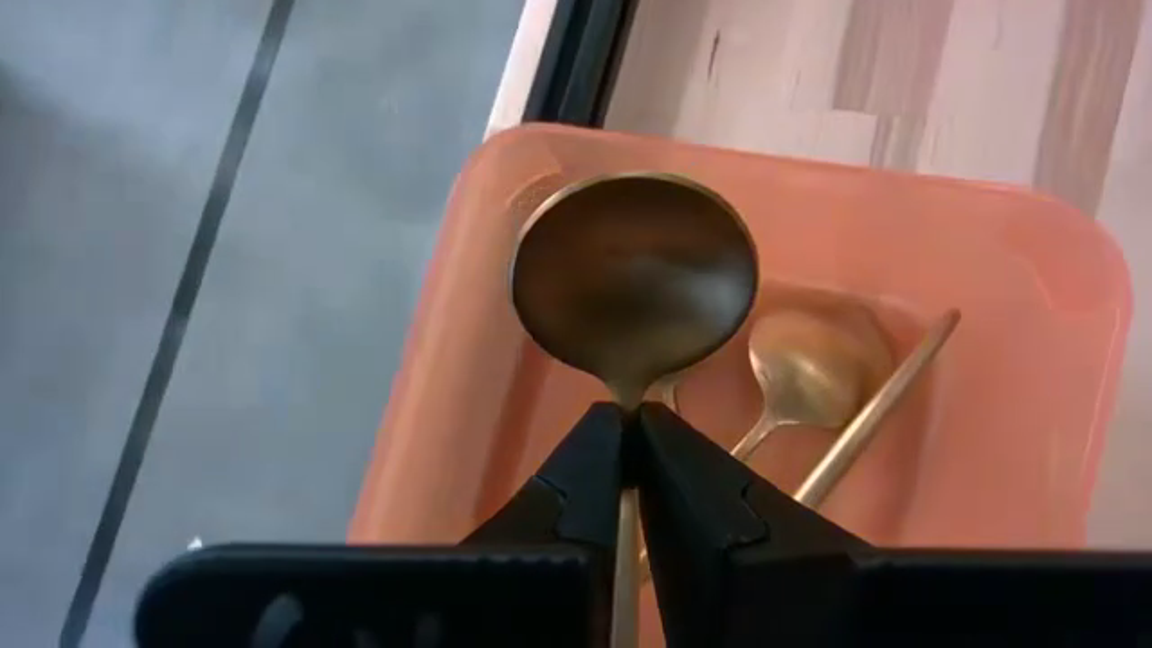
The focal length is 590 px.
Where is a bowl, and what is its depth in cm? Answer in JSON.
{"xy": [537, 418], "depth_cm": 18.2}
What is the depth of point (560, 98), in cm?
18.7
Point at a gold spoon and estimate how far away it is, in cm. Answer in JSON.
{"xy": [629, 285], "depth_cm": 10.2}
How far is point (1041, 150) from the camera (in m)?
0.155
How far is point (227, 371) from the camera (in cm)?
108.3
